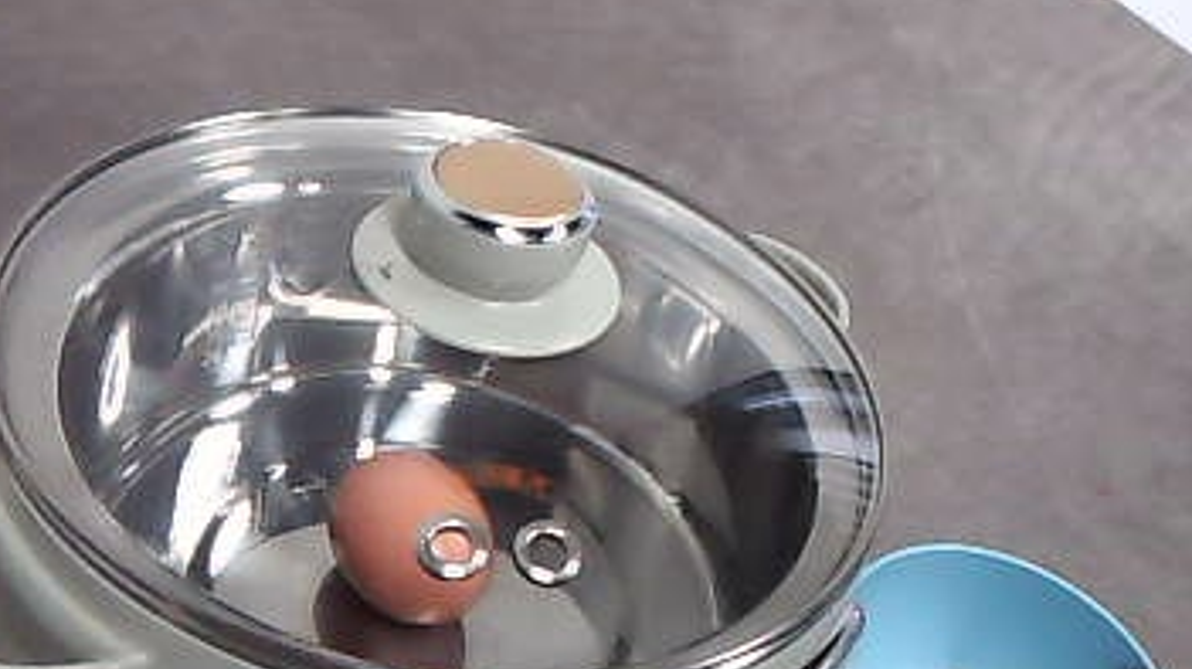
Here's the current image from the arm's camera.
| the brown egg distance from lens | 17.9 inches |
| the brown egg measured width | 1.8 inches |
